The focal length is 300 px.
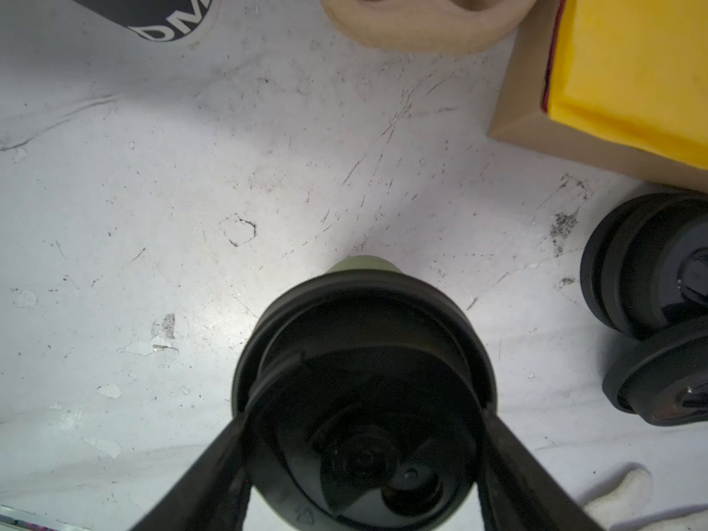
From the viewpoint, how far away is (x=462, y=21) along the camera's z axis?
0.396ft

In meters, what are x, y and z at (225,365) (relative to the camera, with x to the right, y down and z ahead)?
(-0.094, 0.068, 0.223)

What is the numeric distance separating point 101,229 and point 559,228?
0.309 meters

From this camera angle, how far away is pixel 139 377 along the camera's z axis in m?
0.228

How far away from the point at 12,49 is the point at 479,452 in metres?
0.318

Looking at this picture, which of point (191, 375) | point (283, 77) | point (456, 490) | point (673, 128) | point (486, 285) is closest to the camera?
point (456, 490)

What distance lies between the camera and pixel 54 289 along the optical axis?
217 millimetres

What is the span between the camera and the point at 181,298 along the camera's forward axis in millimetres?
214

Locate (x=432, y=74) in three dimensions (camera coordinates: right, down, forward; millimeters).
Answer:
(48, -110, 179)

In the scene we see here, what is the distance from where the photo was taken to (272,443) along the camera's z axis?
7.7 centimetres

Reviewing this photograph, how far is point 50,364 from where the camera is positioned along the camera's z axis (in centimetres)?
22.9

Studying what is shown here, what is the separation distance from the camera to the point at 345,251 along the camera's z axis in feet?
0.665

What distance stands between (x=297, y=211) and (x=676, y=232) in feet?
0.716

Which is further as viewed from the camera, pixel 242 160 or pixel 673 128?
pixel 242 160

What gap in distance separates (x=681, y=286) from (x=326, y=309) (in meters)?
0.206

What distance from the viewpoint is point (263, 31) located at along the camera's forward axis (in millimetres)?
178

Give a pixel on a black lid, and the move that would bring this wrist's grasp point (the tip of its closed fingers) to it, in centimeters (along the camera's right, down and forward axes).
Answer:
(364, 350), offset (0.1, -2.9, -2.4)

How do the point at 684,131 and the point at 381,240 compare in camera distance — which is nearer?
the point at 684,131
